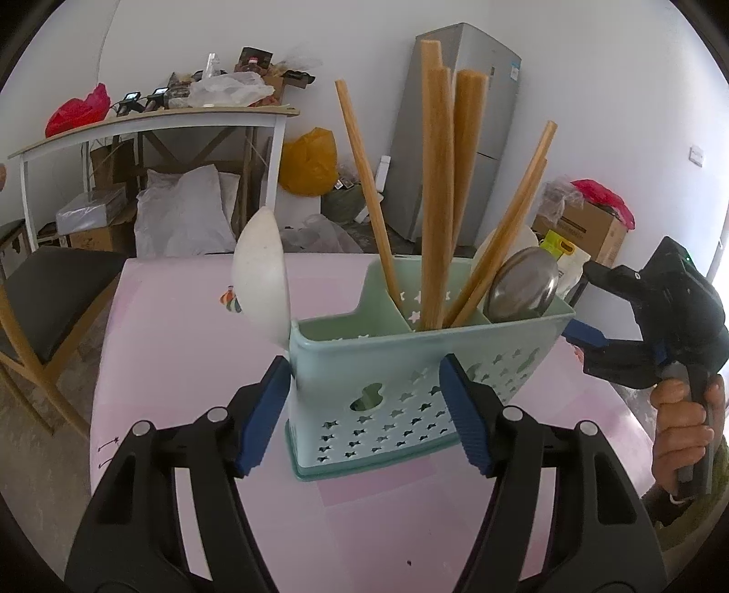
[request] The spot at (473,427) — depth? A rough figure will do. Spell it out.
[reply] eight centimetres
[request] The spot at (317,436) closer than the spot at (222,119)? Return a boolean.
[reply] true
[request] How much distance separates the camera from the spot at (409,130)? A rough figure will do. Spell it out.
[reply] one hundred seventy-three centimetres
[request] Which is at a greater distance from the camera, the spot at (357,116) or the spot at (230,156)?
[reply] the spot at (357,116)
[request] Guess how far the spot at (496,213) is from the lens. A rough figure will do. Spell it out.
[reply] one hundred ninety centimetres
